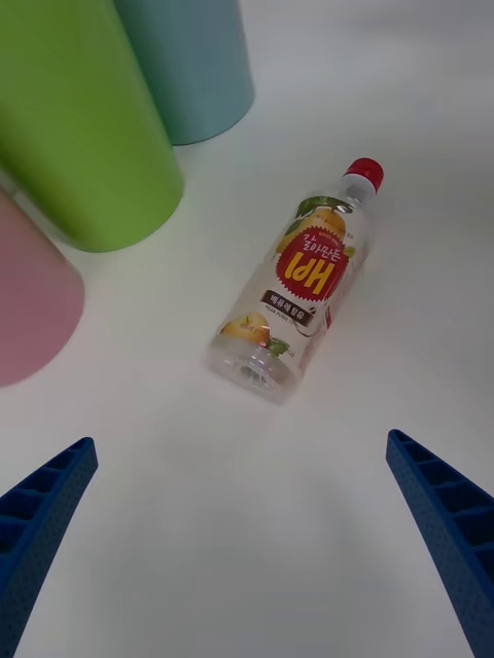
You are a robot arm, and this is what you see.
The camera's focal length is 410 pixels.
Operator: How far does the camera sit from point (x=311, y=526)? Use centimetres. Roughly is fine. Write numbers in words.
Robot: twenty-five centimetres
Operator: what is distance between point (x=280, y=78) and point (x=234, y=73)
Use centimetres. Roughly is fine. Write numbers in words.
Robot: nine centimetres
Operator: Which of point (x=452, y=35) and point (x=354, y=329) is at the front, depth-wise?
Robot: point (x=354, y=329)
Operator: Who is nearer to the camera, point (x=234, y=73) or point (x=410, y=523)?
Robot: point (x=410, y=523)
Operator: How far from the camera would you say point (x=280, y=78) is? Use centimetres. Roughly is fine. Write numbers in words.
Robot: forty-nine centimetres
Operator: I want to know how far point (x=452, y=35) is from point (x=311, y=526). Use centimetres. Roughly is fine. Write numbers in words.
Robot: fifty-four centimetres
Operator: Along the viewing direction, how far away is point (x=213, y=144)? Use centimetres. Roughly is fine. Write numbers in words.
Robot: forty-six centimetres
